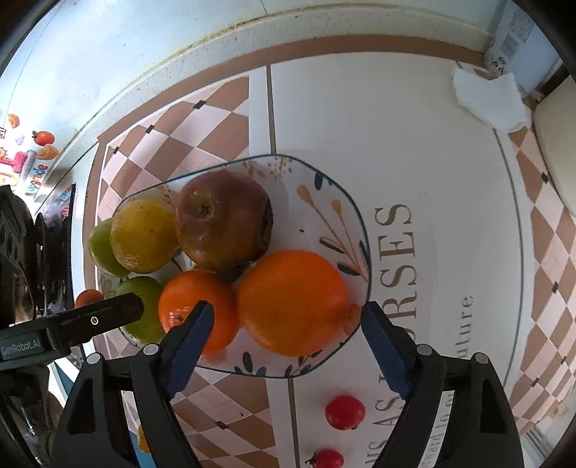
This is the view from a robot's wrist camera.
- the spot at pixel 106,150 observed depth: 10.0 in
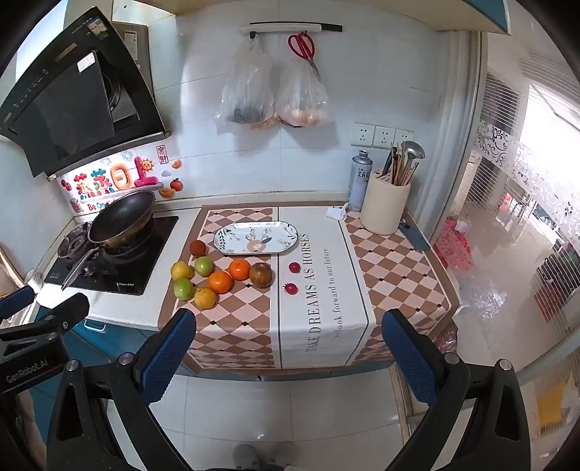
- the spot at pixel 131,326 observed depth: 20.6 in
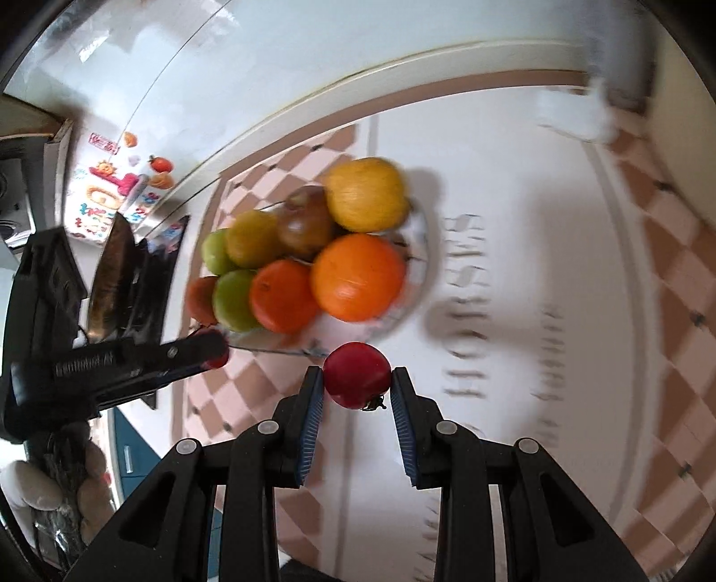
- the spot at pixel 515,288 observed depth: 6.9 in
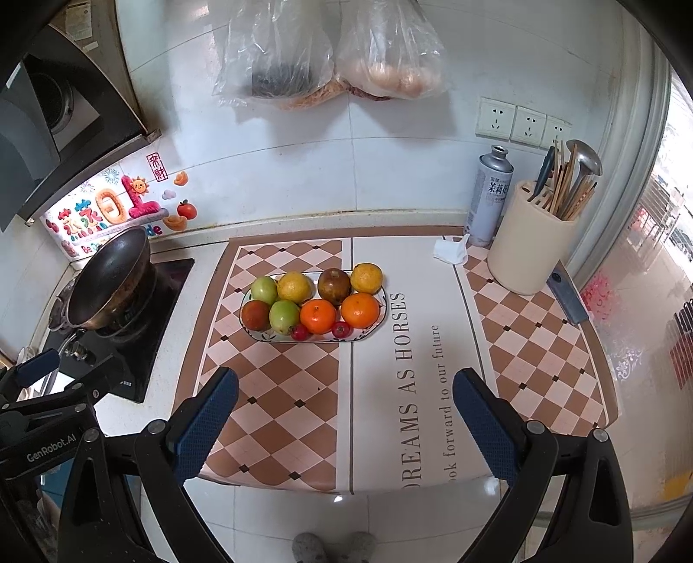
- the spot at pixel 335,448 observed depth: 14.1 in
